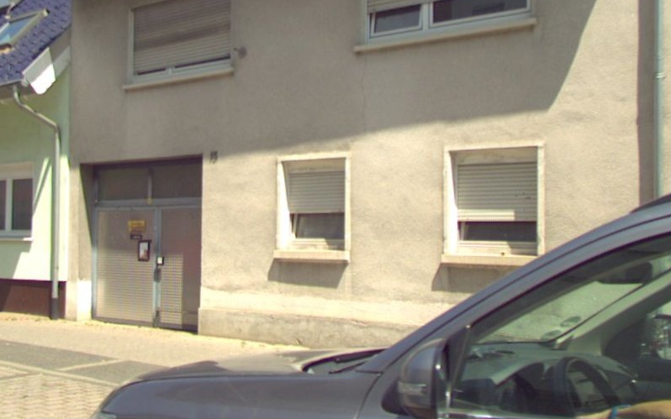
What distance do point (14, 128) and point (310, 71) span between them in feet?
22.0

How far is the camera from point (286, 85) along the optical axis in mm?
11947

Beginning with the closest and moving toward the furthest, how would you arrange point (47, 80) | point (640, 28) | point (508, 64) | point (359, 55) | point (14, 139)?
1. point (640, 28)
2. point (508, 64)
3. point (359, 55)
4. point (47, 80)
5. point (14, 139)

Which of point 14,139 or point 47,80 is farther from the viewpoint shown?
point 14,139

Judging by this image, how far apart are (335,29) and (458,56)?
6.11 feet

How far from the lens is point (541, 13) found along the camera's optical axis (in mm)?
10062

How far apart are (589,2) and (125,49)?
290 inches

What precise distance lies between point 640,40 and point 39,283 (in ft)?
34.5

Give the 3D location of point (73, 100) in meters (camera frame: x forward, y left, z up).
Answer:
(14.41, 4.65, 1.89)

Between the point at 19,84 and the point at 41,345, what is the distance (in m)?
4.73

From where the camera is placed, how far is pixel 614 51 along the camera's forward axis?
31.6 ft

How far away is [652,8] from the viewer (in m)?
9.48

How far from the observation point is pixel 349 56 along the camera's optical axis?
11406mm

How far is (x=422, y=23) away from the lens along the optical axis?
13.2 metres

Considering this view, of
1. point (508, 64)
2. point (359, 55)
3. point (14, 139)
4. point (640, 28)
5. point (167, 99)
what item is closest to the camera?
point (640, 28)

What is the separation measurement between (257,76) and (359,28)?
176 centimetres

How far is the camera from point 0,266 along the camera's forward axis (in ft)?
50.3

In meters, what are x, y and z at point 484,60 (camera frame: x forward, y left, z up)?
(10.42, -1.74, 1.73)

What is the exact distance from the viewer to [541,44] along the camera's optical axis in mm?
10077

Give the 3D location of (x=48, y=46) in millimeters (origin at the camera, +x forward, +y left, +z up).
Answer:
(14464, 5145, 2849)

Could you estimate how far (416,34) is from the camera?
1105cm

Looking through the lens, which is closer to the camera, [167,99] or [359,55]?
[359,55]

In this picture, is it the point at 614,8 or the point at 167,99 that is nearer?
the point at 614,8
